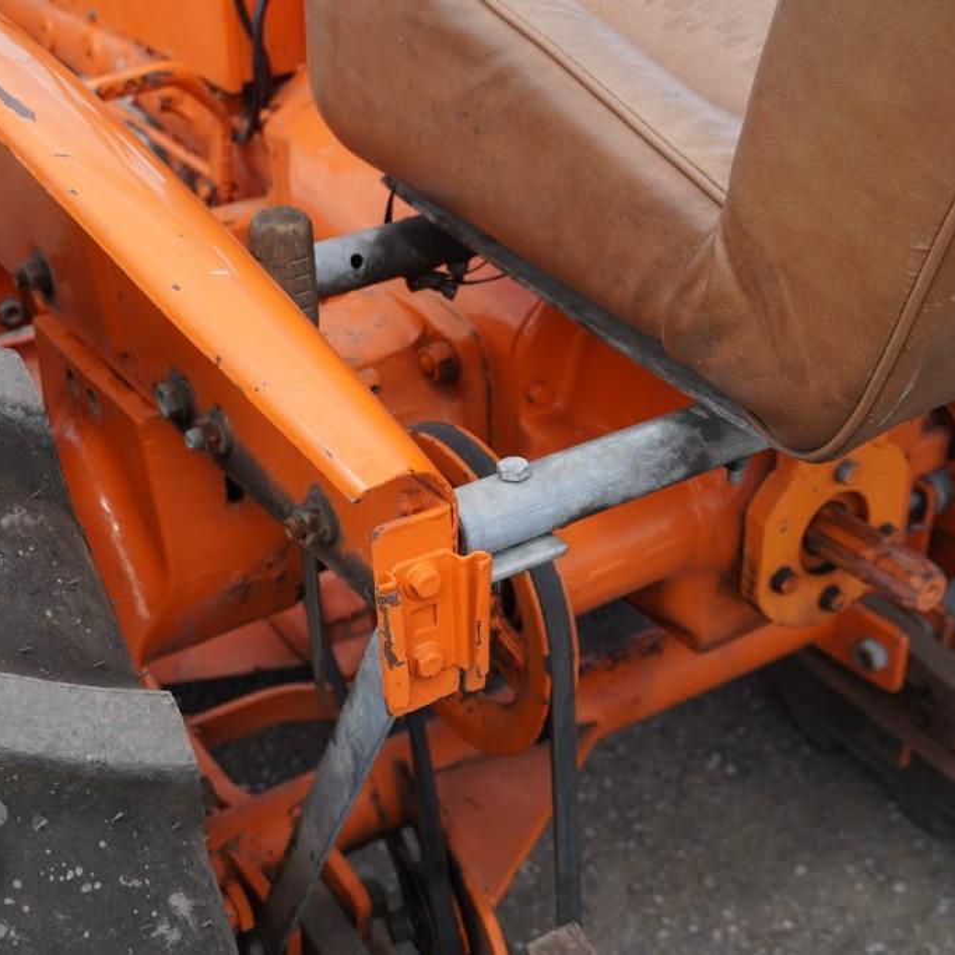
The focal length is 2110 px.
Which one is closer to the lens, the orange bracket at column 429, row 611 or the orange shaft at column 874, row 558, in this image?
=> I'd say the orange bracket.
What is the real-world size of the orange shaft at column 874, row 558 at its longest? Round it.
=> 12 cm, roughly.
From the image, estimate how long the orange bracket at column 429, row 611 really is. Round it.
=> Roughly 11 cm at its longest.
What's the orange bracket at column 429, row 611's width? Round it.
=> Roughly 6 cm.
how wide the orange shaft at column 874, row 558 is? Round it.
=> About 4 cm, judging by the image.
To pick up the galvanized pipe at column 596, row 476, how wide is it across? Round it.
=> I'd say 4 cm.
